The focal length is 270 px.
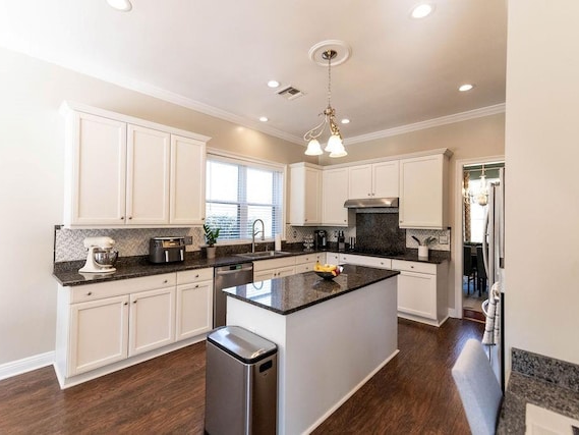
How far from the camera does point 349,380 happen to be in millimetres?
2258

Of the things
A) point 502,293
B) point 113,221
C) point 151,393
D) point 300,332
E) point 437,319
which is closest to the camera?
point 502,293

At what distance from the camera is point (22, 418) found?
6.24 feet

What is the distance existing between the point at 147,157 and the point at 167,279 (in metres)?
1.32

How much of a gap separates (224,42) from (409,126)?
3.28m

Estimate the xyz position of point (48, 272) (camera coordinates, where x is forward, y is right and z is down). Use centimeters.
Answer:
(259, -234, 53)

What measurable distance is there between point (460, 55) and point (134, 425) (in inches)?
159

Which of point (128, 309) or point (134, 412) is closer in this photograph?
point (134, 412)

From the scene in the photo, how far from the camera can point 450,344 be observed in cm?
320

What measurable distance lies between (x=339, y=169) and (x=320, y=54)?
8.53ft

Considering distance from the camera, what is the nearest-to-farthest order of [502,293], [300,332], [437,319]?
[502,293] → [300,332] → [437,319]

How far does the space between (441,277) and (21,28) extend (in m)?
5.22

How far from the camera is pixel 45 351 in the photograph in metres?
2.58

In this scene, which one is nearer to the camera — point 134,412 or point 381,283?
point 134,412

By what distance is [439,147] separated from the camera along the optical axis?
424cm

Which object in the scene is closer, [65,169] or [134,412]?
[134,412]

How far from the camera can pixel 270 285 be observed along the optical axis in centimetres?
229

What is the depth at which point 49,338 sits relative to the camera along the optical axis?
260 centimetres

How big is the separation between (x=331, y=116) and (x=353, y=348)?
2002 mm

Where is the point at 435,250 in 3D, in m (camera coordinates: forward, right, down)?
(4.23, 2.23, 0.50)

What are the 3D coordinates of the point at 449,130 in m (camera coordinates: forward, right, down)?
(4.16, 2.40, -1.31)

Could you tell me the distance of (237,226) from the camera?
14.3 ft

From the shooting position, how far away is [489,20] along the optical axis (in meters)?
2.13
